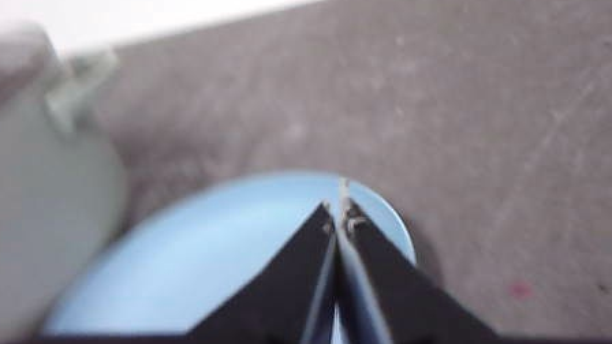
TCP move to the plate at pixel (x=193, y=265) (L/R, U/D, F/B) (meters; use signs: + is right and down and forward): (-0.088, +0.160, +0.199)
